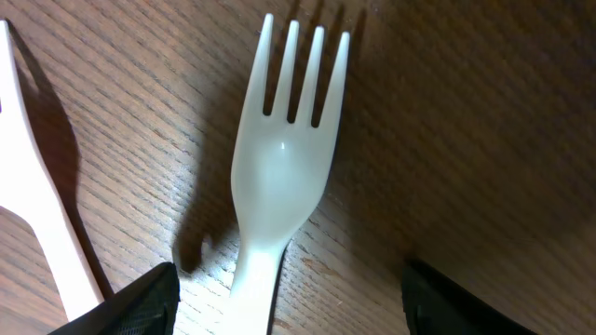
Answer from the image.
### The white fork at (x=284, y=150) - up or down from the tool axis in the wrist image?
up

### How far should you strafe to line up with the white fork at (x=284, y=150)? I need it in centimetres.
left 0.3

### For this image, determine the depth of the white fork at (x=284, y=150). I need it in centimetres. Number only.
8.0

